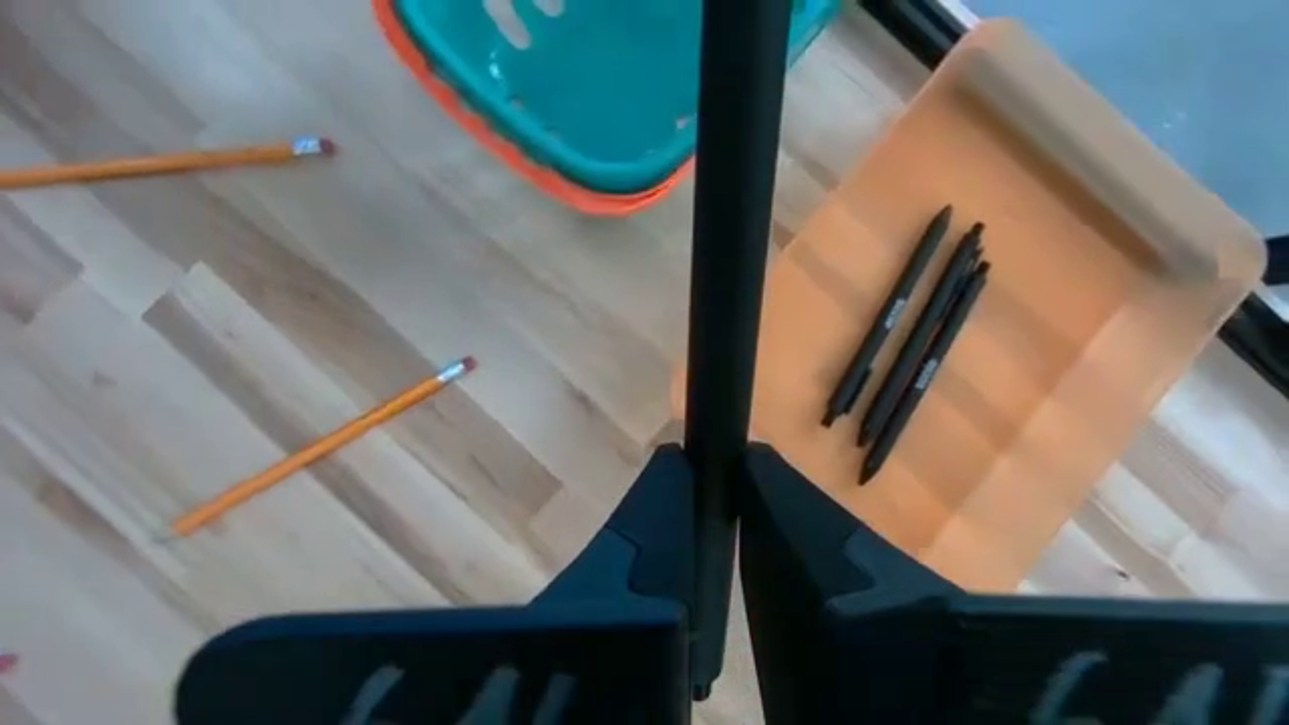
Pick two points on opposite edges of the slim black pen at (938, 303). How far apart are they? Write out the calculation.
Actual size: about 14.5 cm
Edge pixels: (860, 444), (982, 224)
Apparent size = sqrt((982 - 860)^2 + (444 - 224)^2) = 252 px
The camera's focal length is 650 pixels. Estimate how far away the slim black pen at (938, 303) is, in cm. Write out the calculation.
Depth = focal length * actual size / apparent size = 650 * 14.5 / 252 = 37.4 cm
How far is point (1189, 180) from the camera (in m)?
0.34
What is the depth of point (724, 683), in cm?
35.8
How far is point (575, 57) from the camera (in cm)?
36.5
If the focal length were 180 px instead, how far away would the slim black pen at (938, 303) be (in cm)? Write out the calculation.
Depth = focal length * actual size / apparent size = 180 * 14.5 / 252 = 10.4 cm
